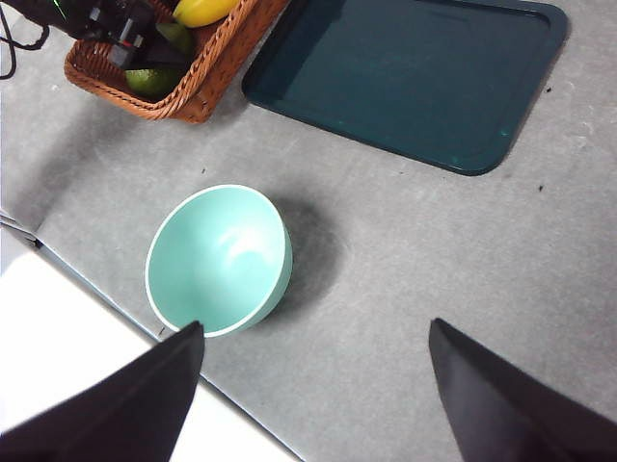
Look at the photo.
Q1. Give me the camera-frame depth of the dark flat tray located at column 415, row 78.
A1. 15.1 inches

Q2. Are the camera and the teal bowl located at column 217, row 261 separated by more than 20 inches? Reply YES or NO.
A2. NO

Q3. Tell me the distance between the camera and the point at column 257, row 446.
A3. 12.7 inches

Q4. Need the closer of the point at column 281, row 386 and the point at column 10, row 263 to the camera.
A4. the point at column 281, row 386

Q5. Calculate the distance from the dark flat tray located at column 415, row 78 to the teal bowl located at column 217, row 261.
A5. 9.3 inches

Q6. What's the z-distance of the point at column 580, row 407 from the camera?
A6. 3.0 inches

